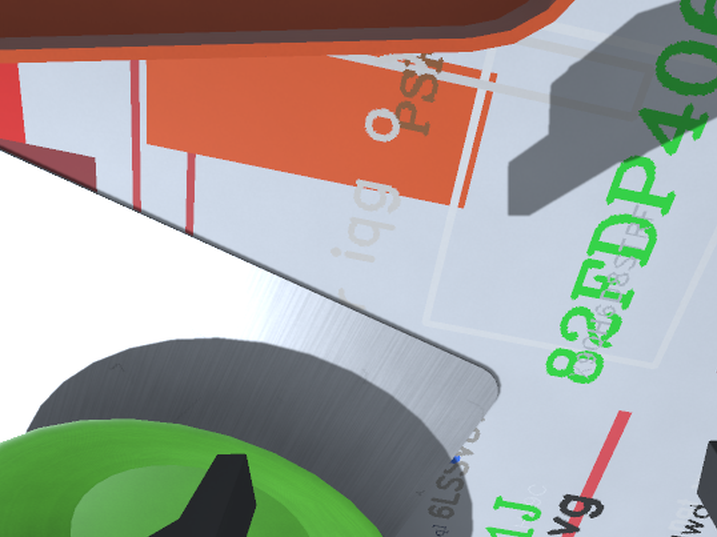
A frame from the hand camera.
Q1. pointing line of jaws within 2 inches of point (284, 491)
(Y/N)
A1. N

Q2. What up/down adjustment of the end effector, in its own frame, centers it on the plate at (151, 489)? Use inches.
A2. 2.7 down

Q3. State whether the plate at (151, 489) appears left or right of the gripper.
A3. left

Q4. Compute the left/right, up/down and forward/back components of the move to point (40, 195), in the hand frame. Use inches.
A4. 4.7 left, then 1.7 up, then 2.5 forward

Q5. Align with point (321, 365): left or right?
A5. left

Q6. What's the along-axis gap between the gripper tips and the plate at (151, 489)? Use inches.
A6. 2.4

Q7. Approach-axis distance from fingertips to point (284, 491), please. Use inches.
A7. 2.2

